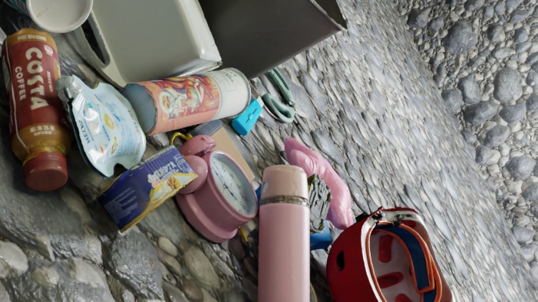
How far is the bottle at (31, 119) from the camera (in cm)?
70.5
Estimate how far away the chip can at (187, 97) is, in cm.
93.3
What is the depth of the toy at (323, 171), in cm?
120.8
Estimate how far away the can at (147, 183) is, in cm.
77.9
